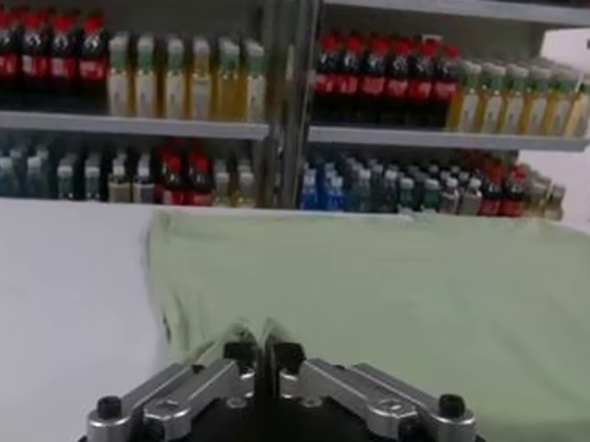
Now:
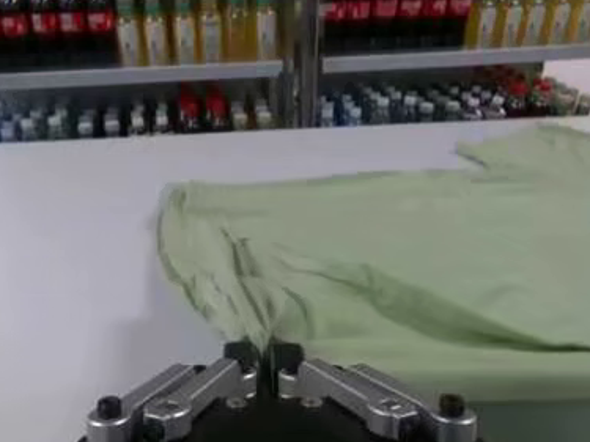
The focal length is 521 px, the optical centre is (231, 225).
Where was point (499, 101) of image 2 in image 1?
[476, 183]
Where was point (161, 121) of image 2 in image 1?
[142, 172]
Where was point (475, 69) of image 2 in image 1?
[455, 151]
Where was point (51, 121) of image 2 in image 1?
[30, 162]
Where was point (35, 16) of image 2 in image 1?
[26, 57]
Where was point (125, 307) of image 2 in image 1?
[78, 406]
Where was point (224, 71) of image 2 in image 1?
[210, 129]
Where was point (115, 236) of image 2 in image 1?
[78, 316]
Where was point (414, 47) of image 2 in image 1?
[398, 125]
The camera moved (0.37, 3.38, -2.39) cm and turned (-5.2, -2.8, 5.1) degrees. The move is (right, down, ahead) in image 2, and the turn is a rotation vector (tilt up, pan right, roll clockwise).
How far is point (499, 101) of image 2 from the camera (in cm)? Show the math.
Match in image 1: (476, 183)
Lens distortion: small
With the camera's turn undone = (476, 183) rotated by (5.2, 2.8, -5.1) degrees = (504, 110)
Parallax in y = 110 − 101 = 9 px, too small to triangulate
Estimated depth ≈ 151.5 cm
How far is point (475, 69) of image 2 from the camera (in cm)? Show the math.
Match in image 1: (455, 151)
Lens distortion: small
With the camera's turn undone = (455, 151) rotated by (5.2, 2.8, -5.1) degrees = (481, 78)
Parallax in y = 78 − 69 = 9 px, too small to triangulate
Estimated depth ≈ 170.7 cm
